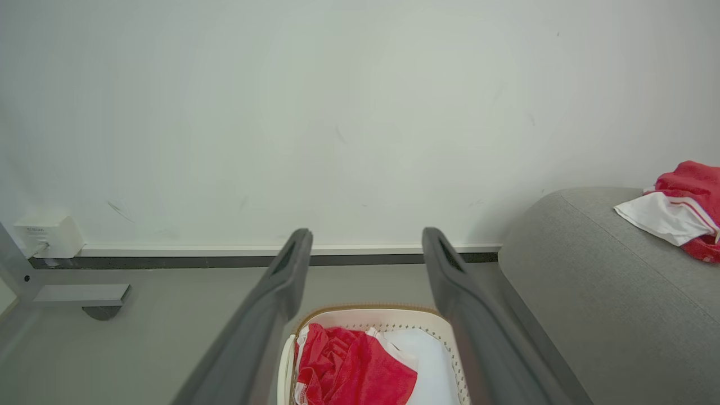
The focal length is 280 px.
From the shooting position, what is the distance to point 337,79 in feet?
1.677

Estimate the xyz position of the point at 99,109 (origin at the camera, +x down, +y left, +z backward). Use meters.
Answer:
(-0.191, 0.475, -0.476)

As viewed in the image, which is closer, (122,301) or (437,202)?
(122,301)

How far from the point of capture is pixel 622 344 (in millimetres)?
398

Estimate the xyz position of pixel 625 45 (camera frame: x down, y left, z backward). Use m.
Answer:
(-0.355, -0.554, -0.543)

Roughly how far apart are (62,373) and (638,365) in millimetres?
957

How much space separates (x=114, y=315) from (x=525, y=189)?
3.354 ft

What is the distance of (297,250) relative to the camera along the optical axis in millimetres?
94

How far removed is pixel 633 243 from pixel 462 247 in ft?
1.313

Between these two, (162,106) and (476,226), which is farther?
(476,226)

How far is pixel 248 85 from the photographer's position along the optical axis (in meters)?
0.494

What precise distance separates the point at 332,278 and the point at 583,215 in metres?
0.571

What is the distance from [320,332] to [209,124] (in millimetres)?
434

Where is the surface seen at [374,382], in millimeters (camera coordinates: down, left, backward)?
(260, -20, -419)

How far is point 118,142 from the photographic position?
0.512 metres

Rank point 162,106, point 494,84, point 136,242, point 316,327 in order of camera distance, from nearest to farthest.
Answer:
1. point 316,327
2. point 162,106
3. point 494,84
4. point 136,242

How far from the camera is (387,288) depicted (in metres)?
0.731

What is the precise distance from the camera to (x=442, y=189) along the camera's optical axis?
68.5 cm

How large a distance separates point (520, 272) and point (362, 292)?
37.5cm

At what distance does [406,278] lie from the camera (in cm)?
76.6

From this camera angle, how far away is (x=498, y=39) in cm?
51.0

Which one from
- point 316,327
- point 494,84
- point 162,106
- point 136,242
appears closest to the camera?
point 316,327
